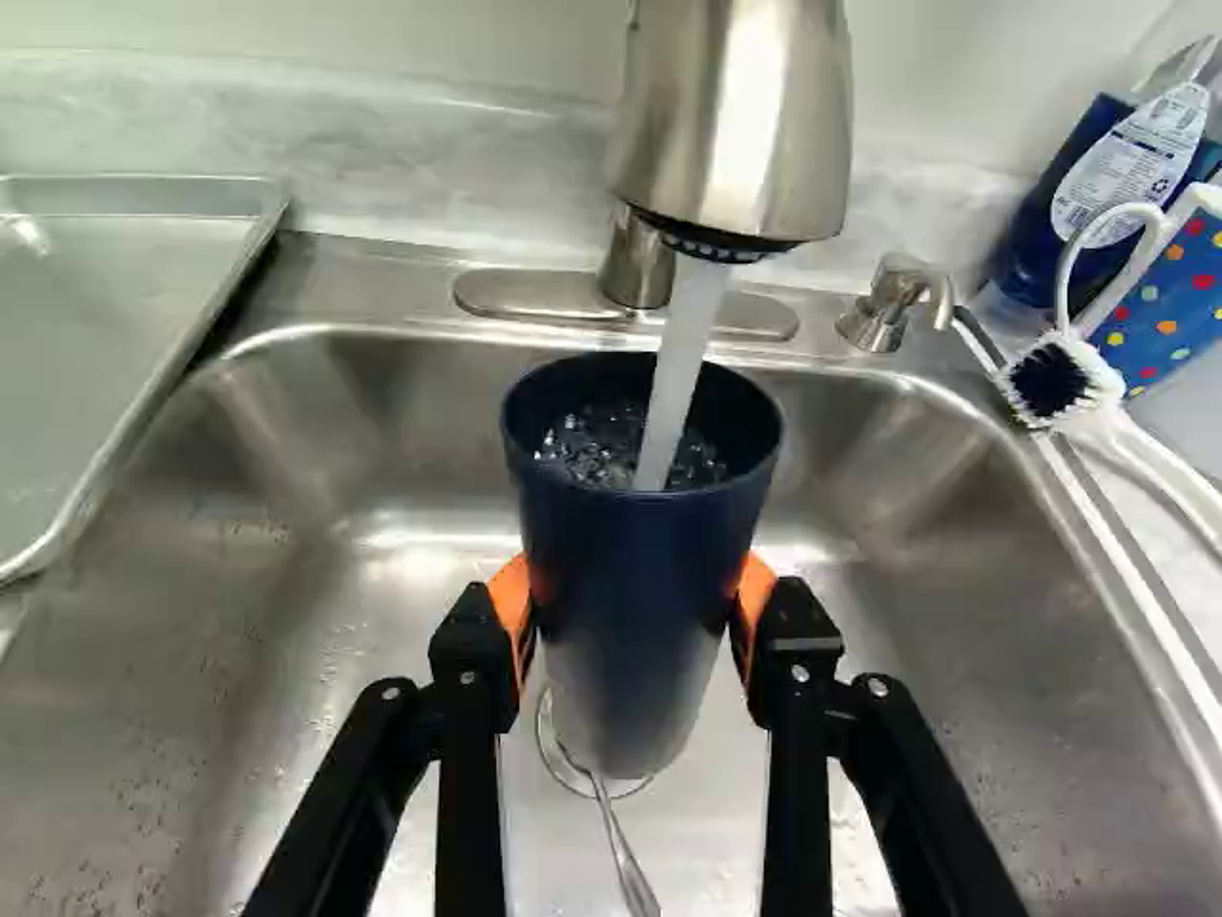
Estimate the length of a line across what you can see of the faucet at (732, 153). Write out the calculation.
Real size ≈ 4.7 cm
Edges: (610, 153), (850, 153)
Apparent size = 850 - 610 = 240 px
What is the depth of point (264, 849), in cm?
29.2
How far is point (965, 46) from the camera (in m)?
0.309
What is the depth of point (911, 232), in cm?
38.6
